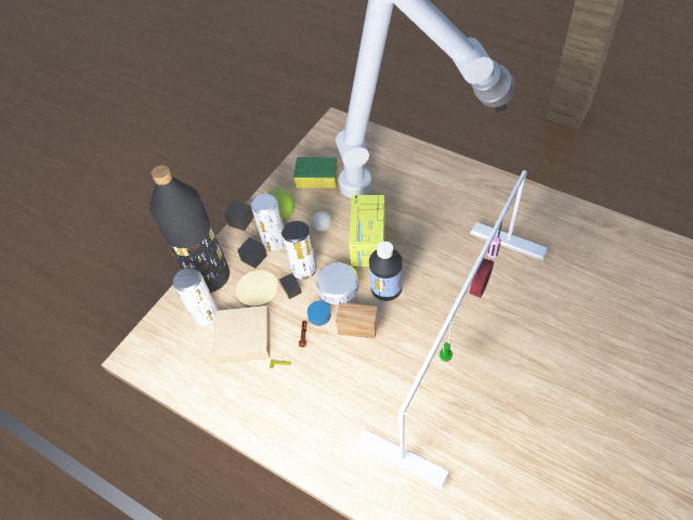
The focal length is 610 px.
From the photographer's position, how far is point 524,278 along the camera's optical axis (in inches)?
48.04

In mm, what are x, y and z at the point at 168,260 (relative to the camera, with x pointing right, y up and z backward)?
(-715, -2, -2486)

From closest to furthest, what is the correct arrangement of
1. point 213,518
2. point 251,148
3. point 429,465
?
point 429,465 → point 213,518 → point 251,148

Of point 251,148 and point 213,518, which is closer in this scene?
point 213,518

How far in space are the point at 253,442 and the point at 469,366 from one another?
1.345 feet

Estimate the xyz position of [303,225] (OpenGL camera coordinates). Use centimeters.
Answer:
(-8.1, 6.5, -117.0)

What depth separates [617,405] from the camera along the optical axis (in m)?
1.054

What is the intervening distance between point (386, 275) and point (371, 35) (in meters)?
0.432

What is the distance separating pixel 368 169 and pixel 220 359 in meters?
0.563

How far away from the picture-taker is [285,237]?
1.159m

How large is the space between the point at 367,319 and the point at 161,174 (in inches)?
17.32

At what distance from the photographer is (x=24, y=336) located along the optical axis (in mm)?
2331

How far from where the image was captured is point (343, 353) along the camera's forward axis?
115.6 centimetres

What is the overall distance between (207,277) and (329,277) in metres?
0.241

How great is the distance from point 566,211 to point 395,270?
1.453ft

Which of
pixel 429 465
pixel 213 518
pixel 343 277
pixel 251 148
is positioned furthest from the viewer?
pixel 251 148

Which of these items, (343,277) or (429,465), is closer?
(429,465)

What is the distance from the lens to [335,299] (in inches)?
47.18

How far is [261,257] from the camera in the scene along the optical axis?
4.215 feet

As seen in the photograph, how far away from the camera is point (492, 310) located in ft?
3.886

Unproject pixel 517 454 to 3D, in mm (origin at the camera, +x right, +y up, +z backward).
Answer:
(289, -330, -1021)

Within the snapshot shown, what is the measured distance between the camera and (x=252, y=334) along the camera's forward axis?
3.787 ft

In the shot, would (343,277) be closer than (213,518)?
Yes
